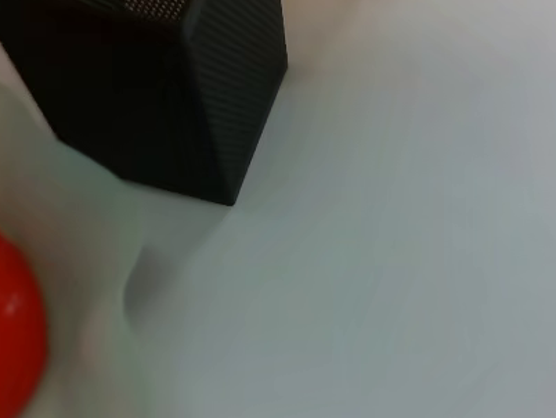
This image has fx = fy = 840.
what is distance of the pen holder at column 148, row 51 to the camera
It's roughly 9.7 inches from the lens.

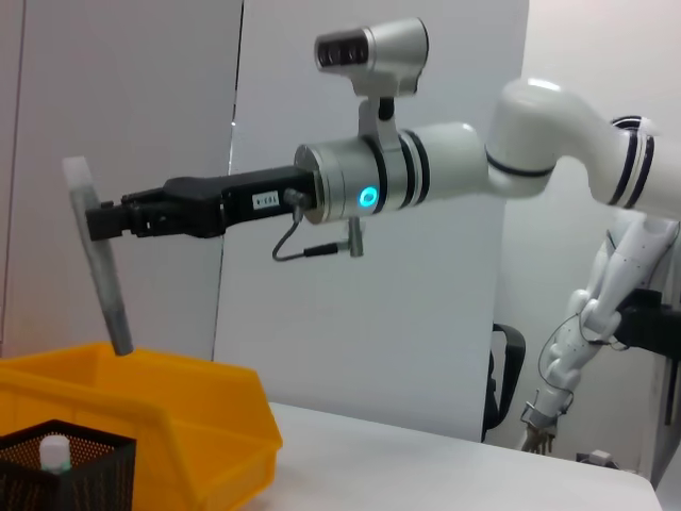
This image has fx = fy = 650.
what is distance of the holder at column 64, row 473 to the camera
It's roughly 14.5 inches from the lens.

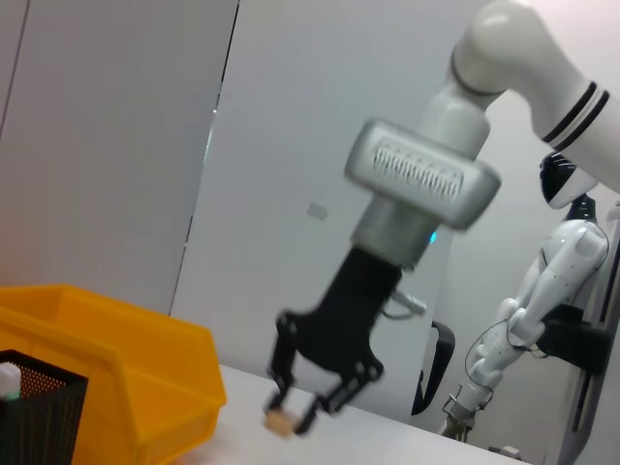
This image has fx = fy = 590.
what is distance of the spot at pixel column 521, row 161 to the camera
It's roughly 92.3 inches from the lens.

